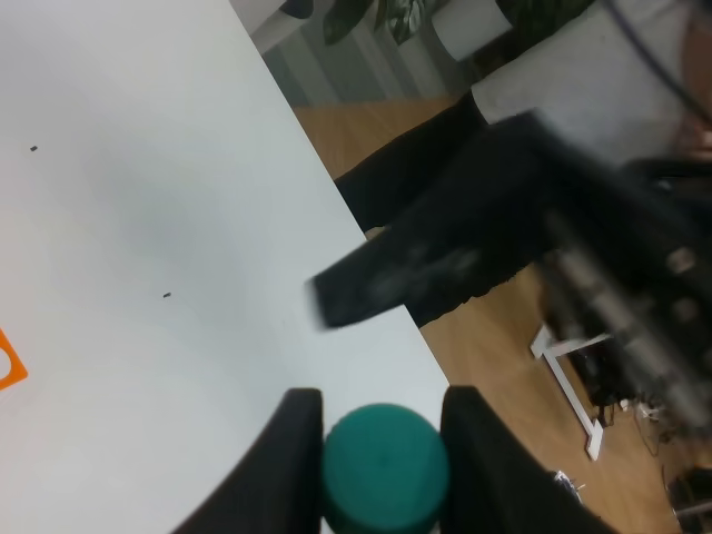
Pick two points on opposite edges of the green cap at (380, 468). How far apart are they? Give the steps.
Physical size ≈ 2.0 cm
Edge pixels: (322, 468), (448, 468)
Apparent size = 448 - 322 = 126 px
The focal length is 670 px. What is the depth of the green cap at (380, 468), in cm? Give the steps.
Distance from the camera = focal length × physical size / apparent size = 670 × 2.0 / 126 = 10.6 cm
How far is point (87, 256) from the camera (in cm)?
40.2
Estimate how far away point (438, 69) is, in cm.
358.3
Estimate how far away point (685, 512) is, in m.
3.87
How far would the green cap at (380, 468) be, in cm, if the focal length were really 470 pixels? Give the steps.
Distance from the camera = focal length × physical size / apparent size = 470 × 2.0 / 126 = 7.5 cm
